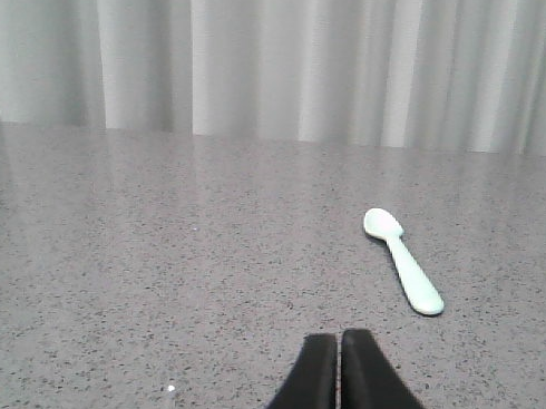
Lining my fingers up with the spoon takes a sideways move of 4.4 centimetres right.
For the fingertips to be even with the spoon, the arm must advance 33.2 centimetres.
